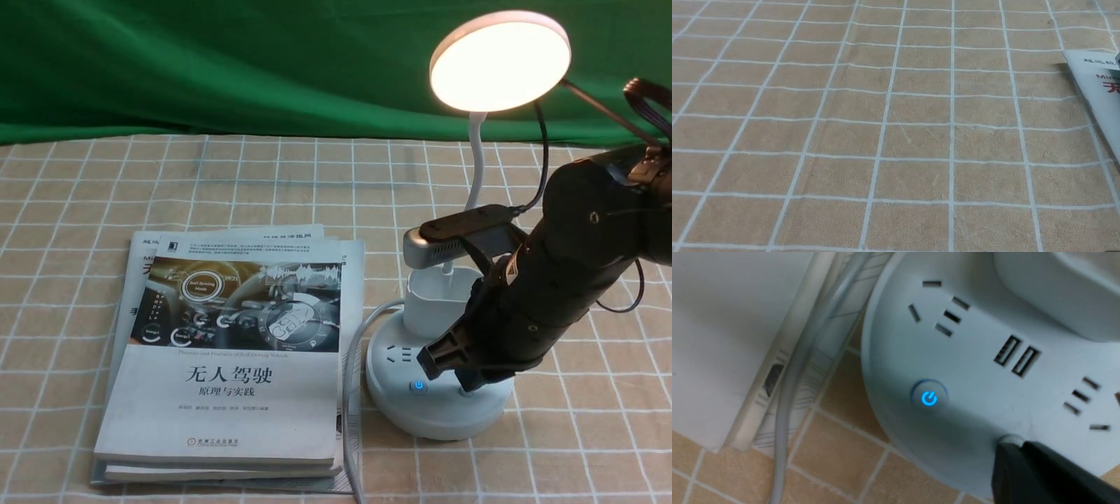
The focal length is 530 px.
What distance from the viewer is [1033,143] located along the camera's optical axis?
0.37 metres

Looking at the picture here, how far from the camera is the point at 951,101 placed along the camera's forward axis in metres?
0.42

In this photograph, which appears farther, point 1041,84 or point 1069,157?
point 1041,84

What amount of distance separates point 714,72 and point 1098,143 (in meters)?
0.32

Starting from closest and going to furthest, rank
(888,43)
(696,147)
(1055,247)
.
(1055,247) → (696,147) → (888,43)

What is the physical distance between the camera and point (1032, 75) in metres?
0.45

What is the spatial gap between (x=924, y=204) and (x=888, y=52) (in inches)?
8.03

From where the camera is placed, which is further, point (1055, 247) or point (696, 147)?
point (696, 147)

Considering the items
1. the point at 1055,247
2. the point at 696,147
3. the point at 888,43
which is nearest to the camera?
the point at 1055,247

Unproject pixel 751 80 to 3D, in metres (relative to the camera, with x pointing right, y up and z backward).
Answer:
(-0.121, 0.037, -0.465)

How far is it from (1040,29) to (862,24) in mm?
177

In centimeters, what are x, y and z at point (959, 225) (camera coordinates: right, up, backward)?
(3.7, -5.9, -31.2)

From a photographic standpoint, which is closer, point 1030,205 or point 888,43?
point 1030,205

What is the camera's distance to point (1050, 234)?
302 mm

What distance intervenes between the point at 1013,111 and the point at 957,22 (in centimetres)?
16.4

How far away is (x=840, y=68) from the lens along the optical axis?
47.5 centimetres

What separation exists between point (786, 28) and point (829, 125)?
180 millimetres

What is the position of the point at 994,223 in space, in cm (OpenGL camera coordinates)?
(5.9, -5.8, -31.2)

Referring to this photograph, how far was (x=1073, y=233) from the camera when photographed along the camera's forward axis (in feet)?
0.99

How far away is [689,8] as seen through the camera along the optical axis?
23.49 inches

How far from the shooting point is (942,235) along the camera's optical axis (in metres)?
0.31

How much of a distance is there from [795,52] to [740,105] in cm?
9.0

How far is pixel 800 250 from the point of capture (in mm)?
305
